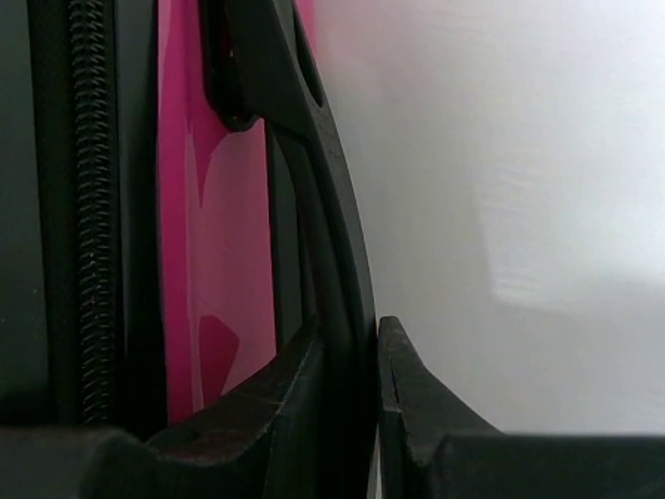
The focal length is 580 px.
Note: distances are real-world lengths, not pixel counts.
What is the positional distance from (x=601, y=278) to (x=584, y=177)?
0.034 meters

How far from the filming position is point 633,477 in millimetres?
30

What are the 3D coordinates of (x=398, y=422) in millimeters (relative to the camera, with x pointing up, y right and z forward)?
(-24, 9, 79)

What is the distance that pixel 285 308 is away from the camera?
0.149m

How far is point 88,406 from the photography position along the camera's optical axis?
0.113 meters

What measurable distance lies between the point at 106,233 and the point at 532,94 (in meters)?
0.146

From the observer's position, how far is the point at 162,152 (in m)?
0.125

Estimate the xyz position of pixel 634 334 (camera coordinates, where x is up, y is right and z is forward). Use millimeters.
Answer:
(-28, 97, 178)

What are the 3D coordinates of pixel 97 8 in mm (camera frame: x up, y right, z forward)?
(46, -45, 113)

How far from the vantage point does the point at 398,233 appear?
21.1 centimetres

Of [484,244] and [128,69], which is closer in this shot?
[128,69]

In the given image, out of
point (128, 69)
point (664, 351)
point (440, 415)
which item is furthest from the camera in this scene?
point (664, 351)

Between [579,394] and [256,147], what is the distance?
0.421 ft

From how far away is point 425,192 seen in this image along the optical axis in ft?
0.682

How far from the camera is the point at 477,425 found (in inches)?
3.08

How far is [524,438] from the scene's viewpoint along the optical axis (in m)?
0.032

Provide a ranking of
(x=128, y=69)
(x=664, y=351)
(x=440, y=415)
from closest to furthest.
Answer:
(x=440, y=415)
(x=128, y=69)
(x=664, y=351)

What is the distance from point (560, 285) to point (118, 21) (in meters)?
0.149

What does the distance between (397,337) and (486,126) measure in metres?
0.107

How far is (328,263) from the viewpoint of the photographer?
123 mm

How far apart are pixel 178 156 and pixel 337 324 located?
0.050m

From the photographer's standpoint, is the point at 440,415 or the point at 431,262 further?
the point at 431,262
